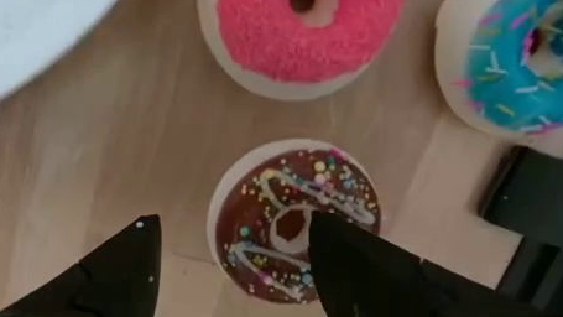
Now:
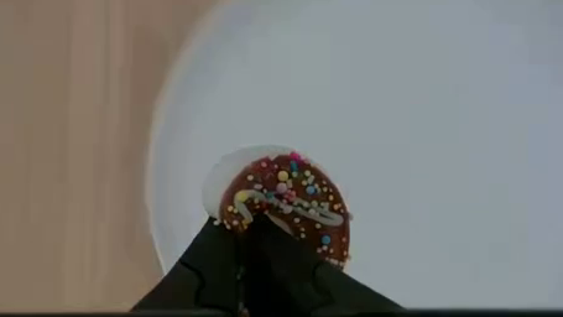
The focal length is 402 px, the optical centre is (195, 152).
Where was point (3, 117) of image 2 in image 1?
out of view
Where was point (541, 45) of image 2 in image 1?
out of view
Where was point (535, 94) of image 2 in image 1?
out of view
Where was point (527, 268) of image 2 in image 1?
out of view
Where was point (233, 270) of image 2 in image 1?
on the gripper
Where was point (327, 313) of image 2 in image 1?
on the gripper
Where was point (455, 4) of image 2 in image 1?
out of view
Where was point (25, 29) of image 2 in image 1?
out of view
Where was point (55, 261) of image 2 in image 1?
out of view
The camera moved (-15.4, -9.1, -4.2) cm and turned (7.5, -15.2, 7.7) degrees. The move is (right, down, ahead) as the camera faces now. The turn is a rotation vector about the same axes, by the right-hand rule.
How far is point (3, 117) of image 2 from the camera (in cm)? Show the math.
In image 1: out of view, so can't triangulate
Depth ≈ 21.0 cm
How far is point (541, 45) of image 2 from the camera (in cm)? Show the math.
In image 1: out of view, so can't triangulate
Depth ≈ 14.4 cm
